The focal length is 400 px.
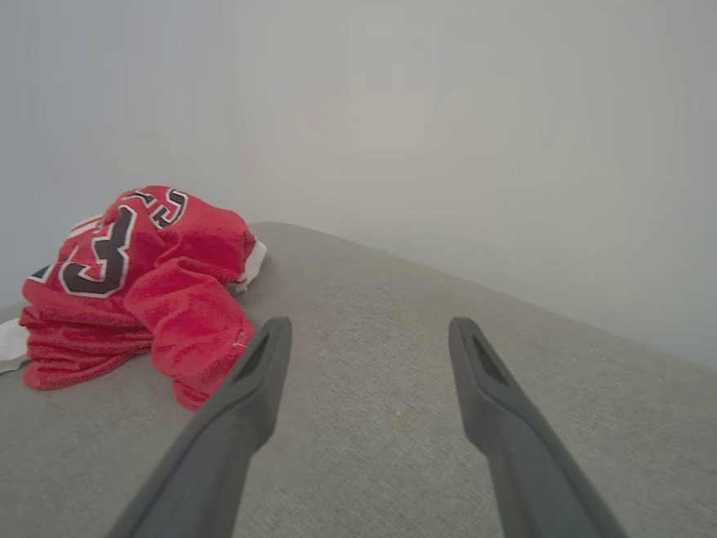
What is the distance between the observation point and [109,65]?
75.8 cm

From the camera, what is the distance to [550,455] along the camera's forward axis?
0.069 m

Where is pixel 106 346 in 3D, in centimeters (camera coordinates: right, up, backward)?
(-17.7, -5.4, -28.6)

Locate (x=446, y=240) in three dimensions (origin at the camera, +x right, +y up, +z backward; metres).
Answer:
(0.118, 0.037, -0.538)

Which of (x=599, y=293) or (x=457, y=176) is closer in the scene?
(x=599, y=293)

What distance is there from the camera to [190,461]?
0.223 feet

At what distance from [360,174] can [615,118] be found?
333mm

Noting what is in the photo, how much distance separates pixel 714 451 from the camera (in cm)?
21.2

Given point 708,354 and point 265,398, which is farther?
point 708,354

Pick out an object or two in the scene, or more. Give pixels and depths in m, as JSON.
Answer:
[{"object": "garment", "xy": [147, 293], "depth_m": 0.278}]

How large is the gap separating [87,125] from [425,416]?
33.41 inches

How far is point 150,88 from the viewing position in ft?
2.680

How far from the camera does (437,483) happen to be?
0.202 metres

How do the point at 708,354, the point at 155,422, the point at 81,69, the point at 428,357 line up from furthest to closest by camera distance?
the point at 81,69 > the point at 708,354 > the point at 428,357 > the point at 155,422

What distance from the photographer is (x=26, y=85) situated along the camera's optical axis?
0.687 metres

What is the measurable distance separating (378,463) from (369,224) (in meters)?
0.441

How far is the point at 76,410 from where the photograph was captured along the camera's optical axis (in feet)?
0.863

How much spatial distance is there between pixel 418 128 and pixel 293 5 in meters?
0.272
